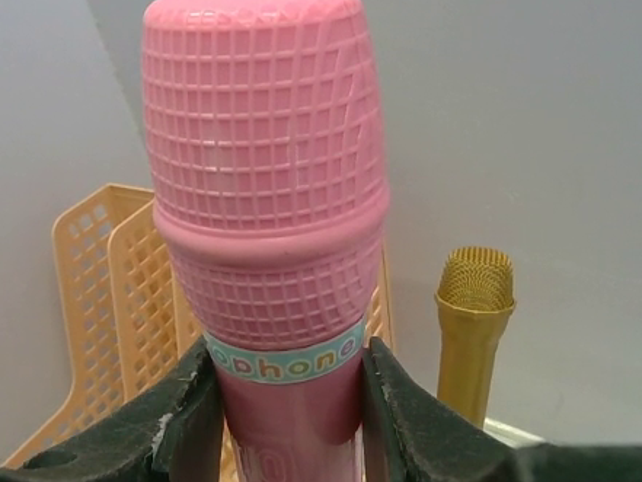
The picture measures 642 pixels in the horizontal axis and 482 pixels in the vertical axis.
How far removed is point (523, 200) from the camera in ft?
1.500

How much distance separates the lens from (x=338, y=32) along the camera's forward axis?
9.0 centimetres

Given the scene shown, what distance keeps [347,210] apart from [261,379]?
0.130 ft

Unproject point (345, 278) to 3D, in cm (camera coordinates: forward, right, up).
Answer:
(10.6, 0.5, -0.7)

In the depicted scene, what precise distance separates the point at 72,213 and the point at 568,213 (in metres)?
0.466

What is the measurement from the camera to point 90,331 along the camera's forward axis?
0.624m

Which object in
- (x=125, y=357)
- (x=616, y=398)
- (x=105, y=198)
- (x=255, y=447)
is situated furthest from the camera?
(x=105, y=198)

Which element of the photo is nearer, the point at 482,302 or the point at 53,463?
the point at 53,463

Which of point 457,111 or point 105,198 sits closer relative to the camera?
point 457,111

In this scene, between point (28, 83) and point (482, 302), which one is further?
point (28, 83)

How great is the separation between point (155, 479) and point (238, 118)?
5.3cm

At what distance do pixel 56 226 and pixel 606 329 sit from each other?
1.713 ft

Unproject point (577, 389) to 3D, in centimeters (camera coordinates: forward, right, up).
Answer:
(53.3, 24.5, -14.2)

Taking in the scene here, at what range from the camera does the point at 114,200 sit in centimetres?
61.8

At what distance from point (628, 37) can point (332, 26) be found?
33.6 centimetres

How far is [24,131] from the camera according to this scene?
59.4 centimetres

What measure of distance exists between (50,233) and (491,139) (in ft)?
1.574

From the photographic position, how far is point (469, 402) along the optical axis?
36.5cm

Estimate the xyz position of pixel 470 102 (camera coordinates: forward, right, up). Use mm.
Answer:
(437, 113, 104)

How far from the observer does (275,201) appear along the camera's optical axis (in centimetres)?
9.3

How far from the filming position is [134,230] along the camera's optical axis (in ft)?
1.828

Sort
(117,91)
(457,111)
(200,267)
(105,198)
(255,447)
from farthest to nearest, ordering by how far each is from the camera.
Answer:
(117,91) > (105,198) > (457,111) > (255,447) > (200,267)

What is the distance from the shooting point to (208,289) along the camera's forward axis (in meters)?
0.104
